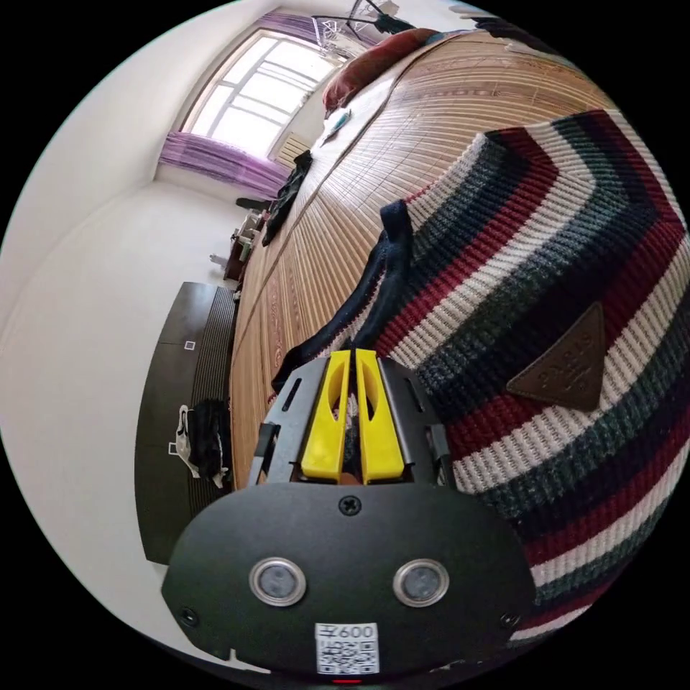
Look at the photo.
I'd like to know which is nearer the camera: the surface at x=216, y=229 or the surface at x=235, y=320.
The surface at x=235, y=320
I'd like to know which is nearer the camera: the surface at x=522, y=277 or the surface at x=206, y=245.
The surface at x=522, y=277
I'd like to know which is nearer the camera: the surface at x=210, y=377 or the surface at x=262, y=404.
The surface at x=262, y=404
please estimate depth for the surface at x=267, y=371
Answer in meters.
0.47m
